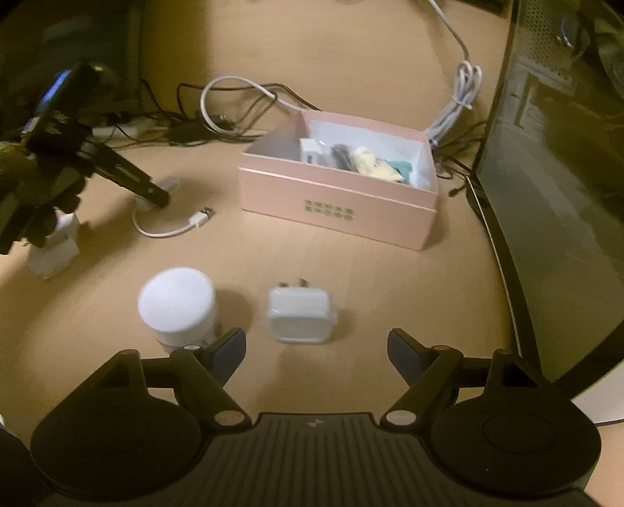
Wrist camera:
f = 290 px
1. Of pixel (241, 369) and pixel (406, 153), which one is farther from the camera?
pixel (406, 153)
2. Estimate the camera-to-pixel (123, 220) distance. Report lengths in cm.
28.9
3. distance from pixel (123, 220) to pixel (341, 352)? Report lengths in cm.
28.6
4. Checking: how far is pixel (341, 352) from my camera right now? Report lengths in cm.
19.9
